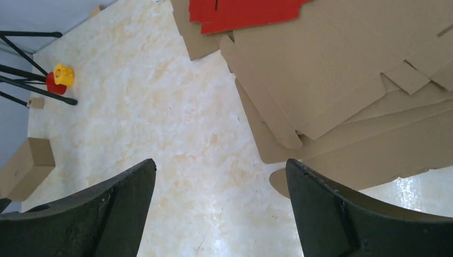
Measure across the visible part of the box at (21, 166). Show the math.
Real span ≈ 10.6 cm
Edges: (11, 158), (40, 182)
Apparent span = sqrt((40 - 11)^2 + (182 - 158)^2) = 38 px
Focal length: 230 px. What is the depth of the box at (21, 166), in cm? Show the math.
Distance = focal length * real span / apparent span = 230 * 10.6 / 38 = 64.2 cm
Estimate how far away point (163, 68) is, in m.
0.497
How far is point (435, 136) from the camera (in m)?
0.271
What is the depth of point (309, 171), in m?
0.116
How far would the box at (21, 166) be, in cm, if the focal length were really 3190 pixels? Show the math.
Distance = focal length * real span / apparent span = 3190 * 10.6 / 38 = 889.8 cm
